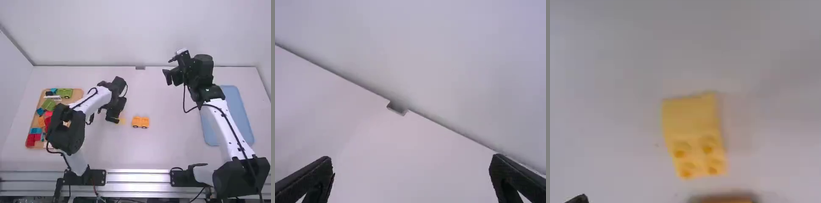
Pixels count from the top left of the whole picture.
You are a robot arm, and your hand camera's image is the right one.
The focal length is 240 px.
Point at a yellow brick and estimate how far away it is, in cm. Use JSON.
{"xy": [692, 133], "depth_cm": 13.7}
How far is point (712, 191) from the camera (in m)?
0.19
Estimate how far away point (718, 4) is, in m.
0.12
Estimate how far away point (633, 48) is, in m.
0.13
